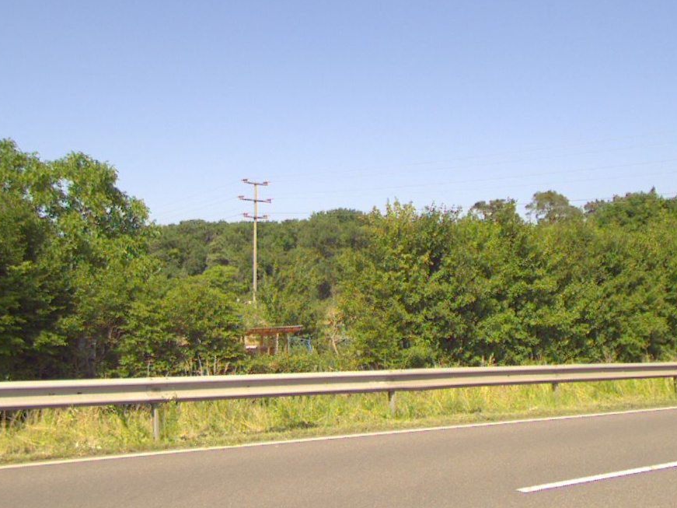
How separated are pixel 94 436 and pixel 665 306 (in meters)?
28.2

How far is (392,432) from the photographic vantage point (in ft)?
32.2

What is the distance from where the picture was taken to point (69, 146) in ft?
80.3

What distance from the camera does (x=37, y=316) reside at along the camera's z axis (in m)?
17.4

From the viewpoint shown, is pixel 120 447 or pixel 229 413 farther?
pixel 229 413

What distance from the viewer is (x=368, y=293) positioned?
2587 cm

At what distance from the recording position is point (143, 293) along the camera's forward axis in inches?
790

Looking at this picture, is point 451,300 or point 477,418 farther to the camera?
point 451,300

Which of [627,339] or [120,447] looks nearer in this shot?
[120,447]

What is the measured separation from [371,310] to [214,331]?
513 cm

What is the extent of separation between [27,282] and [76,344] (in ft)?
11.1

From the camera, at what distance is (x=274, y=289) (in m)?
37.1

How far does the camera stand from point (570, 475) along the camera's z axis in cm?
727

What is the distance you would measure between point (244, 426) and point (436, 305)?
48.1 feet

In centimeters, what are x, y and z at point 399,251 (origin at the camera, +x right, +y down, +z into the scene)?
(194, -4, 2544)

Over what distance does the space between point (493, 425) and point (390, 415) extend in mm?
1465

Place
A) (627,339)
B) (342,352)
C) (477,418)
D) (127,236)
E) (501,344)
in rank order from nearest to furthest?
(477,418)
(127,236)
(342,352)
(501,344)
(627,339)

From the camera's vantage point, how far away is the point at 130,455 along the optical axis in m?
7.79

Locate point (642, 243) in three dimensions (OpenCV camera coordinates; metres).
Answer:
(12.69, -0.37, 33.36)

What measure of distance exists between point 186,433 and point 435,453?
10.3 ft

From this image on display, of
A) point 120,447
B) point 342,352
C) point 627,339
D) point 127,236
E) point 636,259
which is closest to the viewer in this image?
point 120,447

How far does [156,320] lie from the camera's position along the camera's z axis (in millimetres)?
19801

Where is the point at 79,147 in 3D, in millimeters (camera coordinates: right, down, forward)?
(-8478, -3331, 24807)
